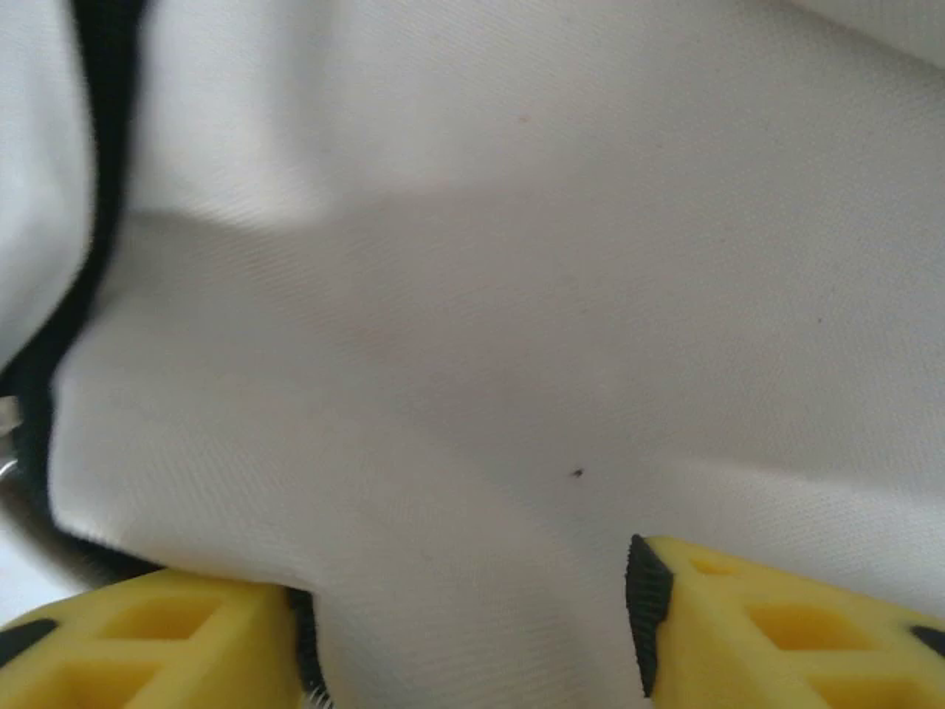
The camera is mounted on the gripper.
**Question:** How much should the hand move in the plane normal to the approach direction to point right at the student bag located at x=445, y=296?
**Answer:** left 0.6 centimeters, up 3.4 centimeters

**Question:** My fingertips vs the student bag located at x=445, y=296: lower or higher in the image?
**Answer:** lower

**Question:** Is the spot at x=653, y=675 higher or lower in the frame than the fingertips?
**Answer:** lower

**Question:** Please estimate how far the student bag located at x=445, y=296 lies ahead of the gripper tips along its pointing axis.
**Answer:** about 3.2 centimeters

